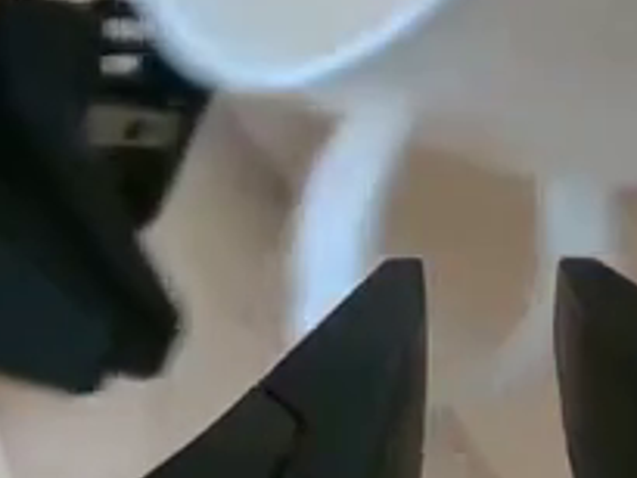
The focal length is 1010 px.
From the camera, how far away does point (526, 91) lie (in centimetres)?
13.4

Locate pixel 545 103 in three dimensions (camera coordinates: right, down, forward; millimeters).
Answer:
(32, -19, 140)

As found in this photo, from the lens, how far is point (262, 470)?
0.212 ft

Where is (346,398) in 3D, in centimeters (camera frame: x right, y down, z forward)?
(0.2, 1.1, 7.4)

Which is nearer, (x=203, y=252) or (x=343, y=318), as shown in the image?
(x=343, y=318)

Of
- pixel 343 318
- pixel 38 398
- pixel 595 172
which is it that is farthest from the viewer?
pixel 38 398

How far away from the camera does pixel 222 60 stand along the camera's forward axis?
133mm

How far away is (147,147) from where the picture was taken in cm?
25.6

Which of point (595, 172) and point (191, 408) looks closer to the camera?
point (595, 172)

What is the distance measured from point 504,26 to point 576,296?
3.7 centimetres

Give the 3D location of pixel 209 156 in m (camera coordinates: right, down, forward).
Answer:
(-0.029, -0.023, 0.283)

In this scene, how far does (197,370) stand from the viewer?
0.272m

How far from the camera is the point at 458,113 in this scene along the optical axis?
0.137 meters

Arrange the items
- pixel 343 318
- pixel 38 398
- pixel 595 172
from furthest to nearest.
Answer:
pixel 38 398 > pixel 595 172 > pixel 343 318

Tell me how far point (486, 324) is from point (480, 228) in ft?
0.066

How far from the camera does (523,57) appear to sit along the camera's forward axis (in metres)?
0.126

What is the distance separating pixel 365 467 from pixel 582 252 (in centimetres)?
13.2

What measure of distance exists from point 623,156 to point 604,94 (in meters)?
0.024

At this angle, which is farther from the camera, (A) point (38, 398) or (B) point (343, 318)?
(A) point (38, 398)

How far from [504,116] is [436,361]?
0.084 meters

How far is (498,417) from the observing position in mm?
200

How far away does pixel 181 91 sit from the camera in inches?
10.02

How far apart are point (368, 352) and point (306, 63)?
0.173 ft
